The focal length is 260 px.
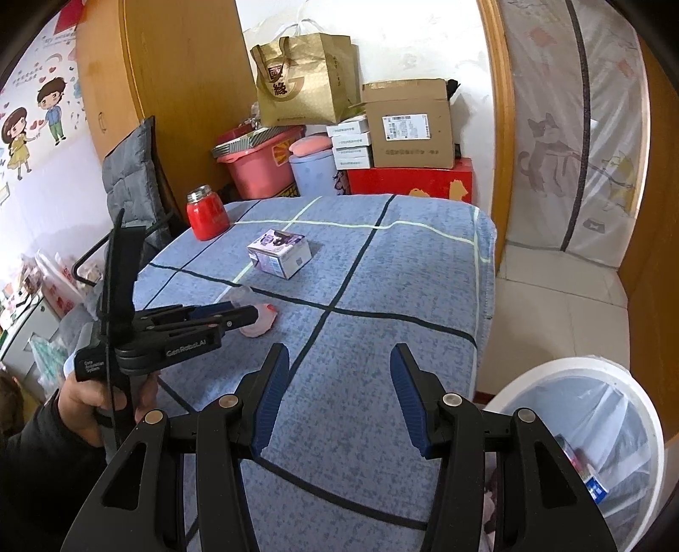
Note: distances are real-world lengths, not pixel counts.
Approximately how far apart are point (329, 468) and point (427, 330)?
141 mm

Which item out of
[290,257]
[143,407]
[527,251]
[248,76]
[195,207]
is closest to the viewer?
[143,407]

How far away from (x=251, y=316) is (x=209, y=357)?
0.072m

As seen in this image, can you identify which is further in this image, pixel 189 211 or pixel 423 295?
pixel 189 211

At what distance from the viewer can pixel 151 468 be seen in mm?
42

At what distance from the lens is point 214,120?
761 mm

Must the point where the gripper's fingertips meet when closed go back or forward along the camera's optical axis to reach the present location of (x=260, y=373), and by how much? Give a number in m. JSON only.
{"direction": "back", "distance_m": 0.036}

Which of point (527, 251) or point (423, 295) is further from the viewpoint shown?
point (527, 251)

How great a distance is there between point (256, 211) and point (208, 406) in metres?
0.511

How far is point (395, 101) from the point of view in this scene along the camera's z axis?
0.570 meters

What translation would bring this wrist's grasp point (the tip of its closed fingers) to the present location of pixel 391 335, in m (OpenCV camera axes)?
(0.047, 0.007, 0.094)

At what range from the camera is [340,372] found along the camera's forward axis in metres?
0.209

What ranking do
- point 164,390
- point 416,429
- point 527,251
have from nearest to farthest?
point 416,429, point 164,390, point 527,251

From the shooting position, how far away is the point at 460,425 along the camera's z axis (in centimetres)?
6.2

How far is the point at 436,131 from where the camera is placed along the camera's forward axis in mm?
588

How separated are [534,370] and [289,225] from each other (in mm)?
408

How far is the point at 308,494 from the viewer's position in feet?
0.436

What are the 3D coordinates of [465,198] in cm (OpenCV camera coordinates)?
(37.9, -25.7, 67.9)

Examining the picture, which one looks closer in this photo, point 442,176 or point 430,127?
point 430,127

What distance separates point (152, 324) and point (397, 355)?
19.4 cm

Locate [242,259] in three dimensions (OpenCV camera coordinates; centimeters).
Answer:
(-14.7, -4.0, 38.6)

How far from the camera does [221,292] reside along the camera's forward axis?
0.331 meters

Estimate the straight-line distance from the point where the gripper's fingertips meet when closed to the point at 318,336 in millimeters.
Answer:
117

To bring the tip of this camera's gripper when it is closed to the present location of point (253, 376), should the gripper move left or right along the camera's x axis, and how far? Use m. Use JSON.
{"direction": "left", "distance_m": 0.033}

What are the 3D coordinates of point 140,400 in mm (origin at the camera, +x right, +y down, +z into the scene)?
(-164, 96, 156)

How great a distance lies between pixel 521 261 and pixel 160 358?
1291 mm

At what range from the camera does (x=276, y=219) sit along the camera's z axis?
0.469 m
